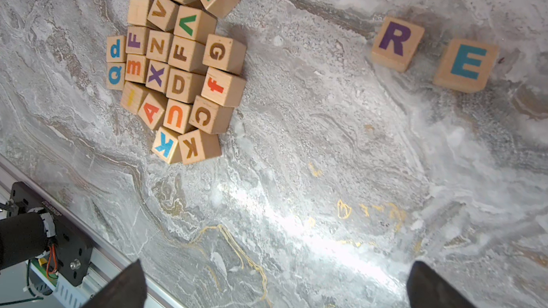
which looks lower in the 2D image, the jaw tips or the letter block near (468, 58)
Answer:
the jaw tips
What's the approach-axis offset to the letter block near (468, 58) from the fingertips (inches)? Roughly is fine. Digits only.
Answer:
5
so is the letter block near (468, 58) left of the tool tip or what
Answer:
nope
